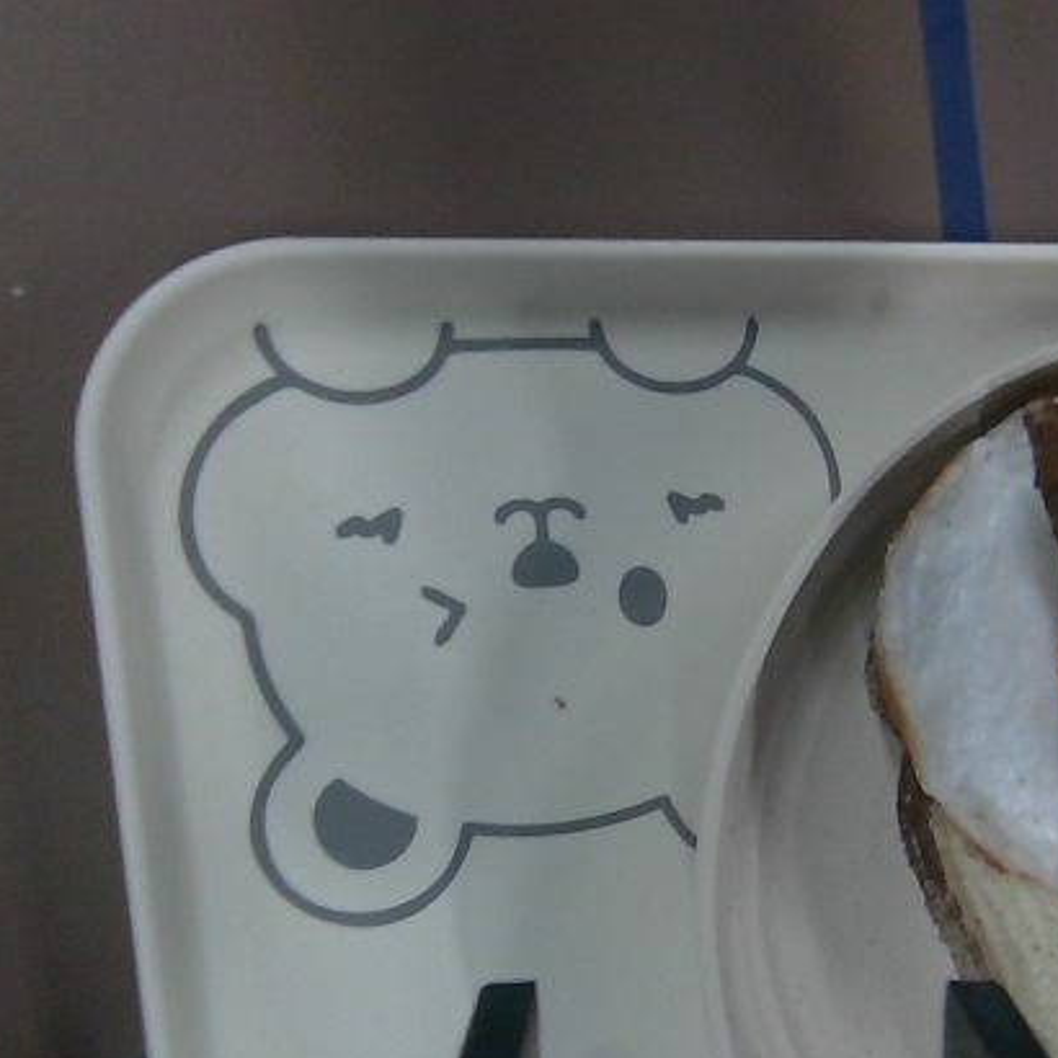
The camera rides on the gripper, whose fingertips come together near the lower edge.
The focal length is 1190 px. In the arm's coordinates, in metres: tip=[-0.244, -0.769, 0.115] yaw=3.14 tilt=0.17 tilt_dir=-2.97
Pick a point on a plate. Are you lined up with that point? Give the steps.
Plate: pixel (829, 966)
Going straight down, the gripper lands at: (659, 914)
Error right in the picture ≈ 0.031 m
Error up in the picture ≈ -0.012 m
Picture right, in the arm's axes = (cos(yaw), sin(yaw)) = (cos(3.14), sin(3.14)) = (-1.000, 0.002)
Picture up, in the arm's axes = (-sin(yaw), cos(yaw)) = (-0.002, -1.000)
Move = error right * picture right + error up * picture up = 0.031 * (-1.000, 0.002) + (-0.012) * (-0.002, -1.000) = (-0.031, 0.012) m
Goal = tip + move = (-0.244, -0.769) + (-0.031, 0.012) = (-0.275, -0.757) m
Length of the move = sqrt((-0.031)^2 + 0.012^2) = 0.033 m
Lined up (within 0.02 m)? 0.033 >= 0.02, so no
